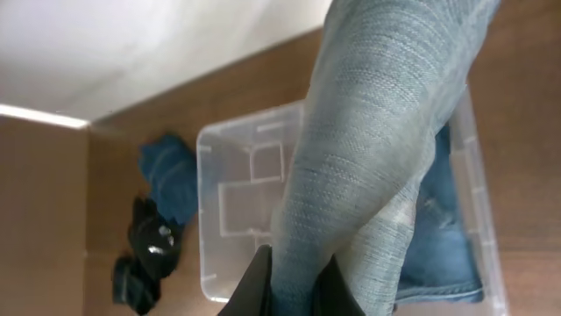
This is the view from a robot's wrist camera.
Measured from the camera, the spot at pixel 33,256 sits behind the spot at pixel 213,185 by 12.3 inches.
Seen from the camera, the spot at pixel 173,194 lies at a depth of 23.8 inches.
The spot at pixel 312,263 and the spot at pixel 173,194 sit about 22.9 inches from each other.
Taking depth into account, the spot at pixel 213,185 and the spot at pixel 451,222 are 14.0 inches apart.
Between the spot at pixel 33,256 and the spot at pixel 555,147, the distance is 46.4 inches.
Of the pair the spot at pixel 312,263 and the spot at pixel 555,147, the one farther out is the spot at pixel 555,147.
